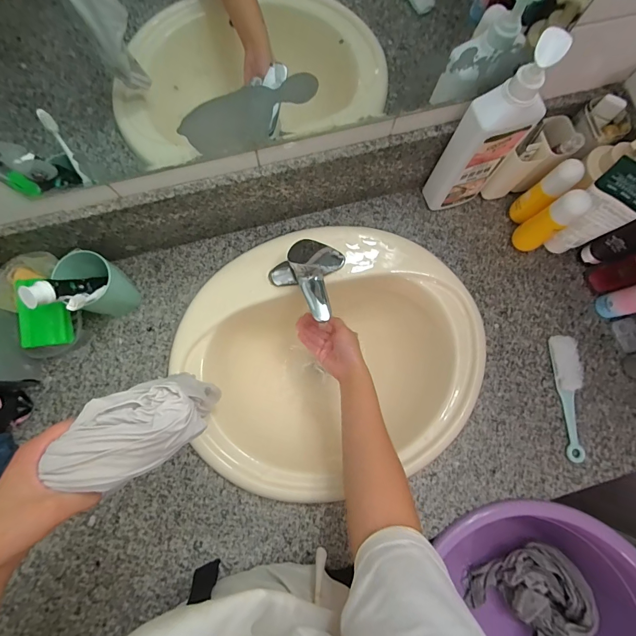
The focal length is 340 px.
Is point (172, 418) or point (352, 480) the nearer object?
point (172, 418)

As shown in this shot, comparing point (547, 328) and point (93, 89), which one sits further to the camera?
point (93, 89)

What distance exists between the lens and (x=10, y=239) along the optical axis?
0.488 metres

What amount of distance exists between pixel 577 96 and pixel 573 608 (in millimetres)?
850

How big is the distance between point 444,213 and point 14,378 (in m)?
0.785

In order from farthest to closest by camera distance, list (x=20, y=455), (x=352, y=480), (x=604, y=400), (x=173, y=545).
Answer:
(x=604, y=400) → (x=173, y=545) → (x=352, y=480) → (x=20, y=455)

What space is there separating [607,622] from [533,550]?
17.0 centimetres

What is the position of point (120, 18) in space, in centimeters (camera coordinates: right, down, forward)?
(-30.2, -45.7, 52.5)

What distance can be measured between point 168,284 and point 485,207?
616 mm

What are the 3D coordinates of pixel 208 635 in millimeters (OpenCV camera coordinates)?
(-99, 288, 313)

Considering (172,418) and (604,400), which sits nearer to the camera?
(172,418)

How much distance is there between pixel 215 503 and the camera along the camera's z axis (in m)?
0.551

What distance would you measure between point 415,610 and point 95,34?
2.672 ft

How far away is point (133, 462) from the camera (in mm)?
291

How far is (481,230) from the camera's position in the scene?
0.657m

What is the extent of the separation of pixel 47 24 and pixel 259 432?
3.079 ft

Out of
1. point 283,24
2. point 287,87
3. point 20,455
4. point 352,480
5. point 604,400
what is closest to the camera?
point 20,455

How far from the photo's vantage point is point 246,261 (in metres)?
0.623

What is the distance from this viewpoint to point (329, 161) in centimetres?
51.3

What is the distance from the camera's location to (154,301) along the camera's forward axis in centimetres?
61.4

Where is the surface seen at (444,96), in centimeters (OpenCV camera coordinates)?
(18.9, -33.1, 51.4)

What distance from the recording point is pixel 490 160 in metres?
0.542

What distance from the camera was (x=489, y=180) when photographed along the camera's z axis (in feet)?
2.011
